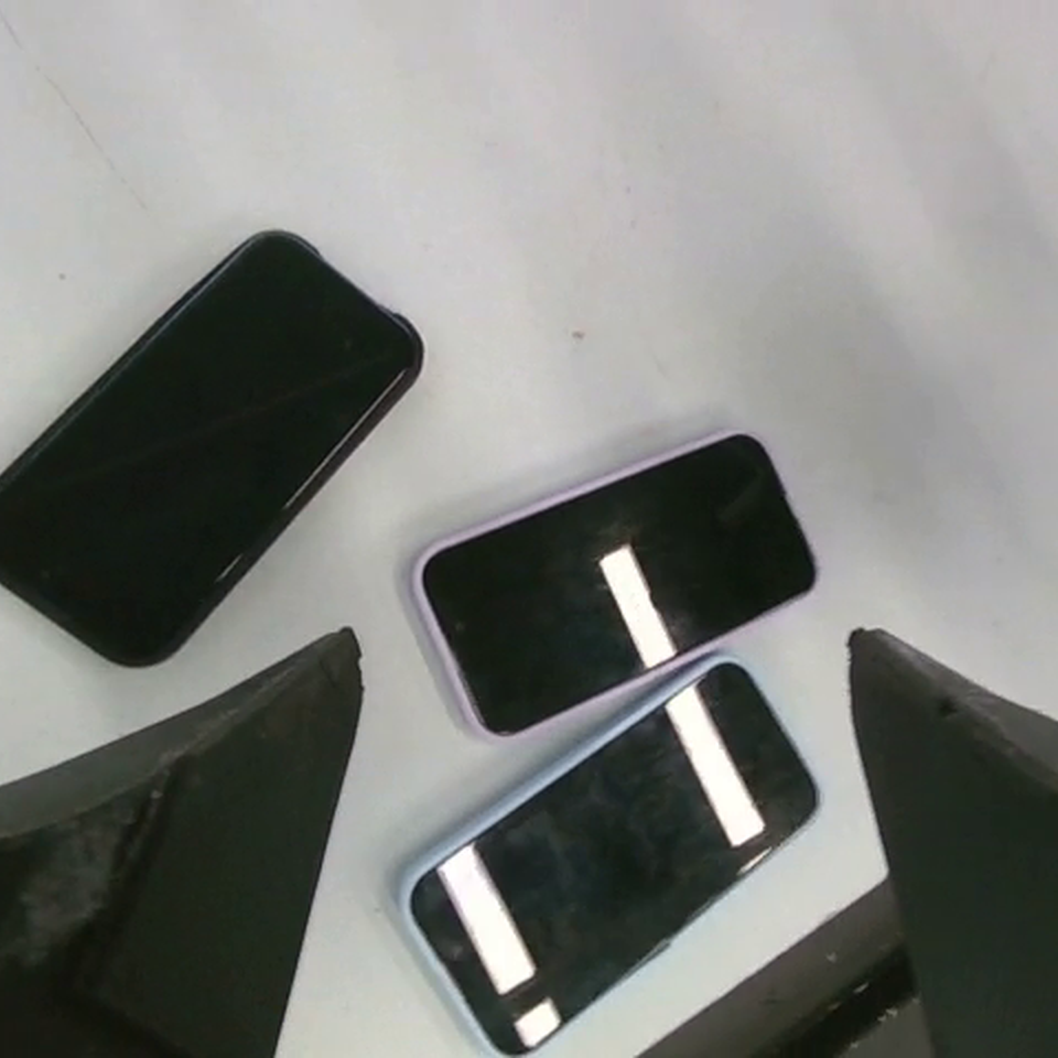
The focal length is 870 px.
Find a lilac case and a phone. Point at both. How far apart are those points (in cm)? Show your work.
Lilac case: at (671, 666), depth ~ 31.8 cm
Phone: at (126, 523), depth ~ 27.1 cm
Difference in the image plane ~ 18.2 cm
Depth difference = 31.8 - 27.1 = 4.7 cm
Distance = sqrt(difference in the image plane**2 + depth difference**2) = sqrt(18.2**2 + 4.7**2) = 18.8 cm
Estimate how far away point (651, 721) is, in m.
0.308
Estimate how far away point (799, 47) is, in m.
0.396
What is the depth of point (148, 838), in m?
0.082
